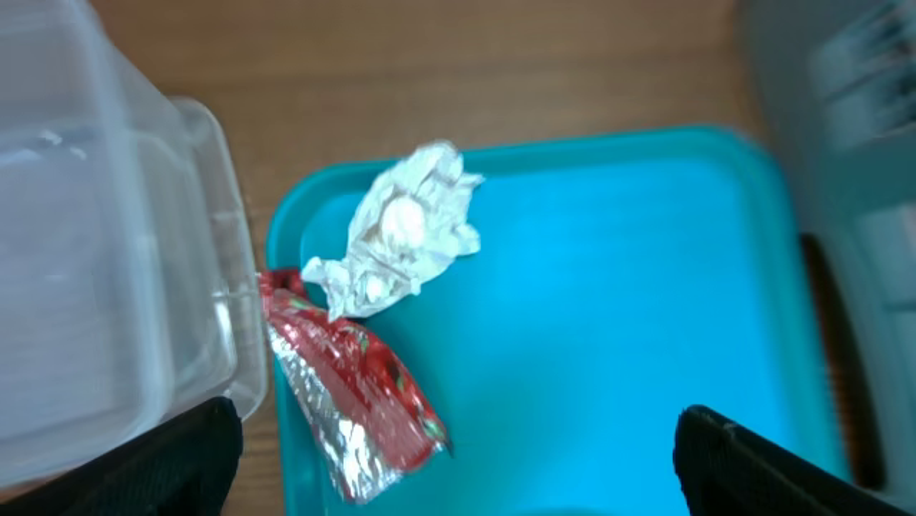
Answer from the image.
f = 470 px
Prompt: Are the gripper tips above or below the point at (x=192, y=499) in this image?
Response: The gripper tips appear above the point at (x=192, y=499) in the image.

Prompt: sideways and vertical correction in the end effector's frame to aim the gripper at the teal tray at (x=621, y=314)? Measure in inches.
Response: Move the gripper 3.9 inches right and 3.2 inches down.

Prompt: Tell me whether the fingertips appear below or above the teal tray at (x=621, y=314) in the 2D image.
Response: In the 2D image, the fingertips are below the teal tray at (x=621, y=314).

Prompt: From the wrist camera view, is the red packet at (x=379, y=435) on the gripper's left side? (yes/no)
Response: Yes

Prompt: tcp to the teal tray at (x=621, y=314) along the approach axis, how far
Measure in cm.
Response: 16.7 centimeters or so.

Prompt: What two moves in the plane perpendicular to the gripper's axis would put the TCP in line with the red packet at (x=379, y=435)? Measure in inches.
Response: You'd move 1.6 inches left and 4.4 inches down.

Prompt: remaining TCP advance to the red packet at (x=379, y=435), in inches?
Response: That'd be 4.0 inches.

